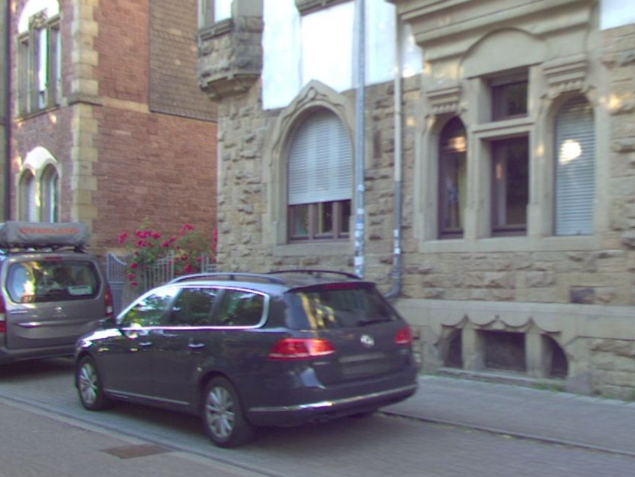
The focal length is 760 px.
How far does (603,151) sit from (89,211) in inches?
532

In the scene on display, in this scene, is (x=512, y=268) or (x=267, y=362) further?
(x=512, y=268)

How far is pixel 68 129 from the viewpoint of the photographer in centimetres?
1915

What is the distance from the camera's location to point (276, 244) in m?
12.8

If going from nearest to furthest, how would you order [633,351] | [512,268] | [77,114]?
1. [633,351]
2. [512,268]
3. [77,114]

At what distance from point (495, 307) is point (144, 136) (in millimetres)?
12659

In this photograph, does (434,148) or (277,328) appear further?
(434,148)

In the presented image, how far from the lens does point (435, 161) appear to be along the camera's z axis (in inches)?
408

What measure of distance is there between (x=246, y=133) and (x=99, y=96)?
687cm

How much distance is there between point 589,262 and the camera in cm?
822

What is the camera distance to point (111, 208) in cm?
1910

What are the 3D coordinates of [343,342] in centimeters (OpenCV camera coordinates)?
(24, 86, 656)

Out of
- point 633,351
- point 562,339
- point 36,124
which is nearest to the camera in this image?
point 633,351

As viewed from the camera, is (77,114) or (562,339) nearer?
(562,339)

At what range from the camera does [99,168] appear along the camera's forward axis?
62.3 ft

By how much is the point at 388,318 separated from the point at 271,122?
22.2ft

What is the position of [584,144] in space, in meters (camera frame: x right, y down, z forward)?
(3.15, -1.09, 8.68)

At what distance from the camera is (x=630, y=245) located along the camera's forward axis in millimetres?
7795

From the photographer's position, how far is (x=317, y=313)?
21.6 feet

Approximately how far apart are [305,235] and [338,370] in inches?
264

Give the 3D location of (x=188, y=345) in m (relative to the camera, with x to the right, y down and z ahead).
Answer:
(-1.14, 0.95, 7.26)

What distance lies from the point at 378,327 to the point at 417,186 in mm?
3978

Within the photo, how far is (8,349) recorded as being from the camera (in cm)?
1142
